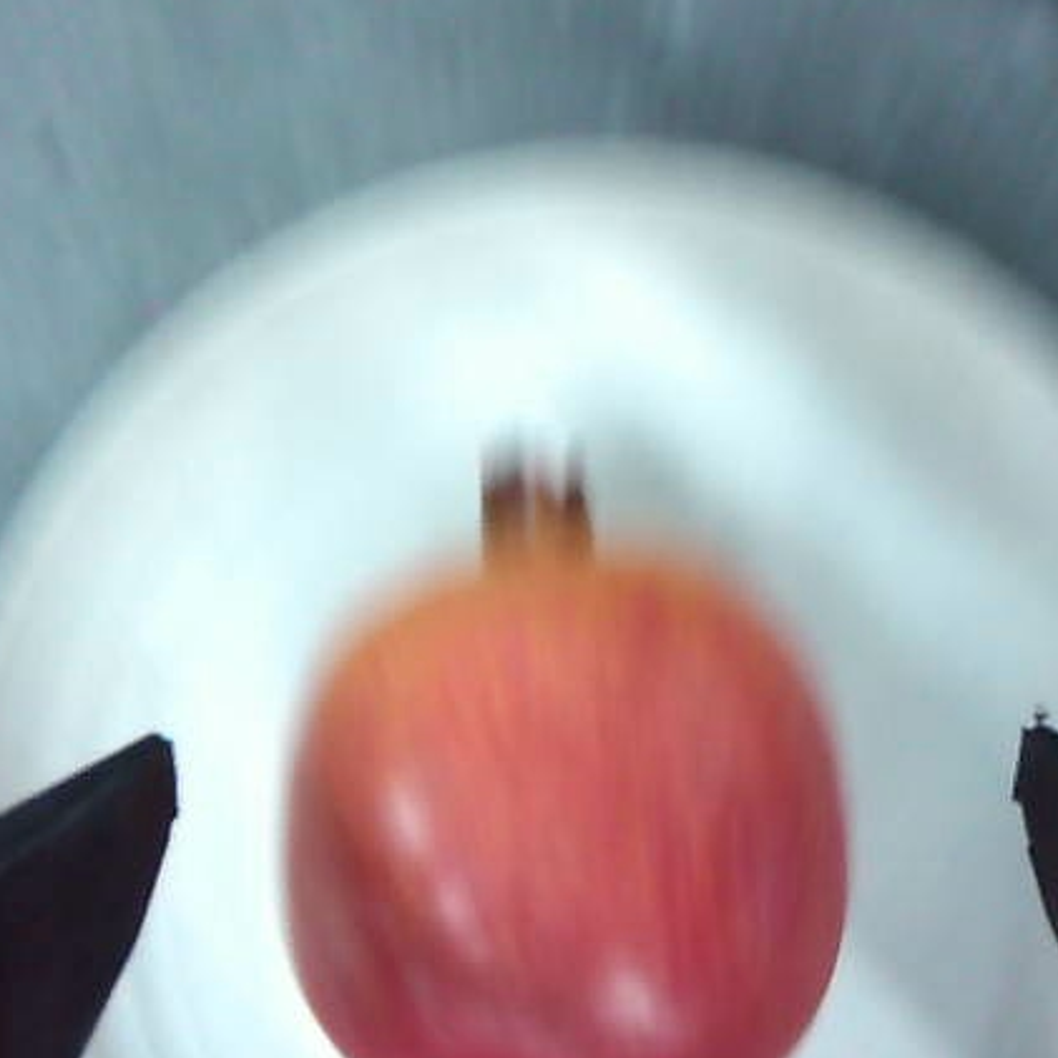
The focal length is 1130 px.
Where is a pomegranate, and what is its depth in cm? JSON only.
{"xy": [566, 850], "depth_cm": 13.4}
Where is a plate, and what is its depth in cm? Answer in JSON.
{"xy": [795, 385], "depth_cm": 20.7}
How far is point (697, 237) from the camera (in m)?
0.21
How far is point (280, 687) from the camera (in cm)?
20.7
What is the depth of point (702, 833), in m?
0.14
